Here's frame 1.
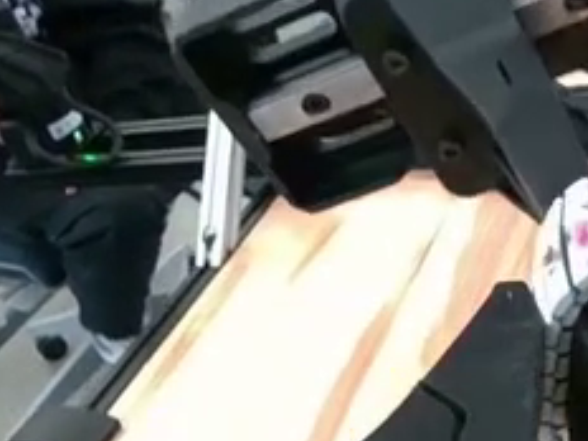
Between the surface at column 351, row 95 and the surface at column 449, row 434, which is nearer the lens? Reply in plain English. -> The surface at column 449, row 434, by the look of it.
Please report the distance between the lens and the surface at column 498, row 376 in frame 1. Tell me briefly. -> Around 0.075 m.
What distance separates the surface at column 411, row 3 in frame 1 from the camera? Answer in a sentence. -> It's roughly 0.143 m from the lens.
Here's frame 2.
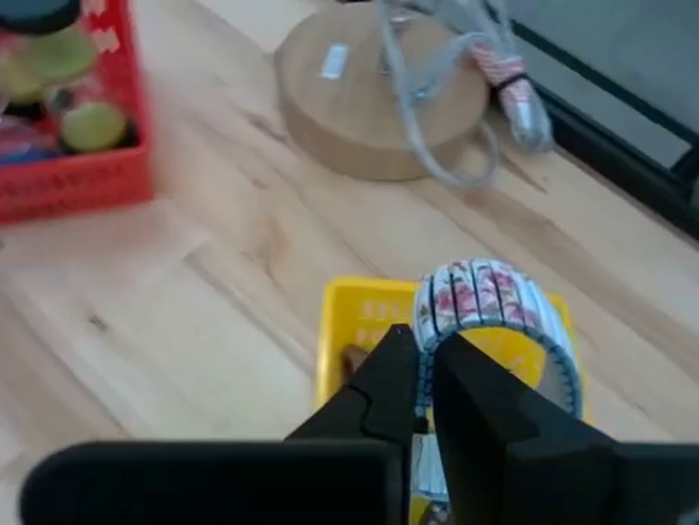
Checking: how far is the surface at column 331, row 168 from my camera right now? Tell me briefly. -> Roughly 0.312 m.
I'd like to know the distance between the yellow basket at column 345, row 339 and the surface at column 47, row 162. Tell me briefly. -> About 0.166 m apart.
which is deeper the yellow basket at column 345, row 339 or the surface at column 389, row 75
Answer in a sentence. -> That's the surface at column 389, row 75.
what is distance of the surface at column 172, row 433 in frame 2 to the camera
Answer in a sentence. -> That's 0.229 m.
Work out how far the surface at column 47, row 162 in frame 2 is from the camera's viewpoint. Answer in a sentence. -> The depth is 0.234 m.
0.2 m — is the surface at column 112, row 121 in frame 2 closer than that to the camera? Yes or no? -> no
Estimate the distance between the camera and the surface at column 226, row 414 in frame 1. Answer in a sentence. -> The surface at column 226, row 414 in frame 1 sits about 0.440 m away.
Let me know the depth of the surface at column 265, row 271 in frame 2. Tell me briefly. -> Around 0.274 m.
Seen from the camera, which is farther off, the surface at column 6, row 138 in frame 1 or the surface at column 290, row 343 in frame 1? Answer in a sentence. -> My answer is the surface at column 6, row 138 in frame 1.
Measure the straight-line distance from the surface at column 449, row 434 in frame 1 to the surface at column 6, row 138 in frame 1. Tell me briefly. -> 0.737 m or so.
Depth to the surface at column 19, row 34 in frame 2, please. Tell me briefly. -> Somewhere near 0.211 m.
